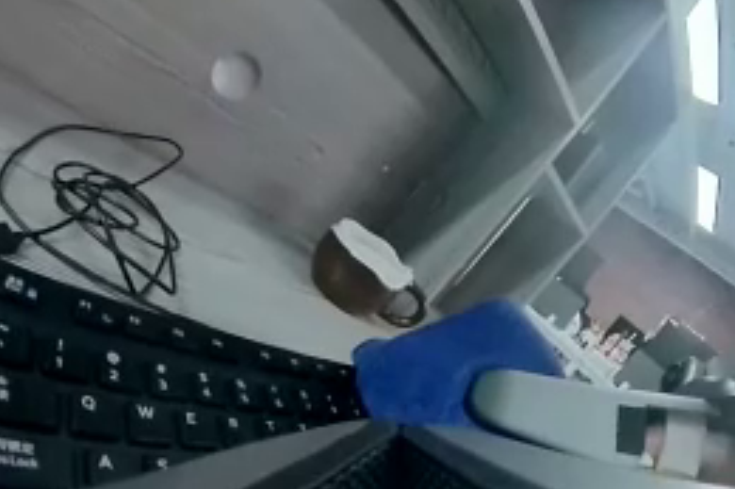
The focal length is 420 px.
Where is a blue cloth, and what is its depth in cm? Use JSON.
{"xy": [416, 377], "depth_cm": 19.7}
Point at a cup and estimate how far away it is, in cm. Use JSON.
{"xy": [360, 275], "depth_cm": 40.7}
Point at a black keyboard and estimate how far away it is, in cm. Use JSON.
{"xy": [72, 385], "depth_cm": 11.1}
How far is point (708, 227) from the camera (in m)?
4.138
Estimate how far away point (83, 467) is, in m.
0.094
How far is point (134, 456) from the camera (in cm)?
11.1
